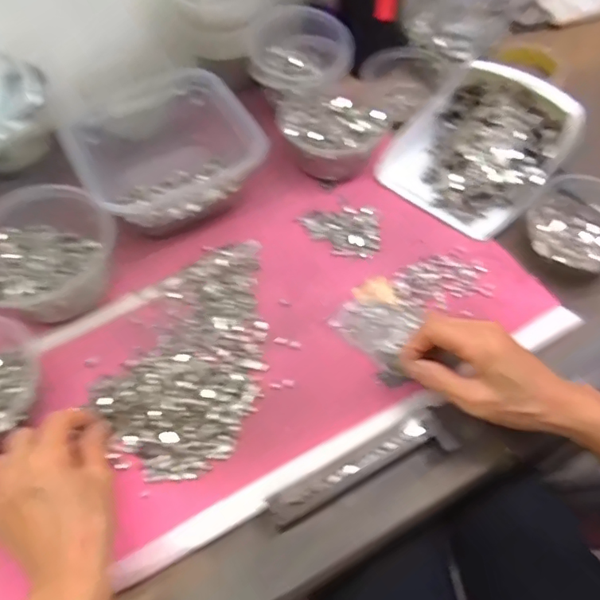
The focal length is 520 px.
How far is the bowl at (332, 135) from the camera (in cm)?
57.8
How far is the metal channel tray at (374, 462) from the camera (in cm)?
40.1
